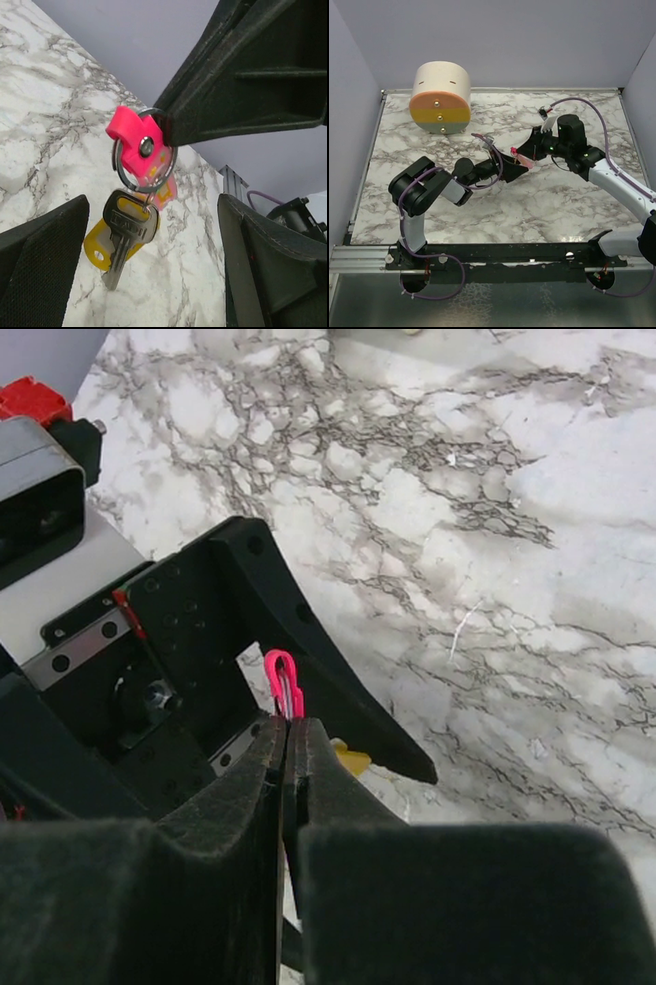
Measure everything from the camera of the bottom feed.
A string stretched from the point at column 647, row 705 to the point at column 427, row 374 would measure 10.3 in.
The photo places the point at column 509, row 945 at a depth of 1.2 in.
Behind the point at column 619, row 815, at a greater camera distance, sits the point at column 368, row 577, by 3.8 in.
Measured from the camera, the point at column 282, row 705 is 5.9 in away.
